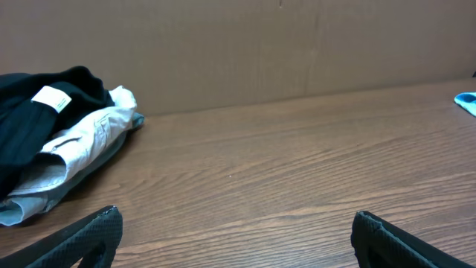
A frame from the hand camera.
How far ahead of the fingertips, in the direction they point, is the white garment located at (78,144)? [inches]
7.9 in.

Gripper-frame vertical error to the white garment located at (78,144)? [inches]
Down by 2.9 in.

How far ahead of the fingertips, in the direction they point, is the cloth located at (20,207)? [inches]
5.9 in.

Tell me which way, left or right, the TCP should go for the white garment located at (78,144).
Left.

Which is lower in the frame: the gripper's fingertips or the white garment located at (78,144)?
The gripper's fingertips.

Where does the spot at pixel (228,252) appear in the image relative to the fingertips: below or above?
Below.

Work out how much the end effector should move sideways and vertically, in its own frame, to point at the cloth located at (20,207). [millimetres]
Left by 263 mm / down by 133 mm.

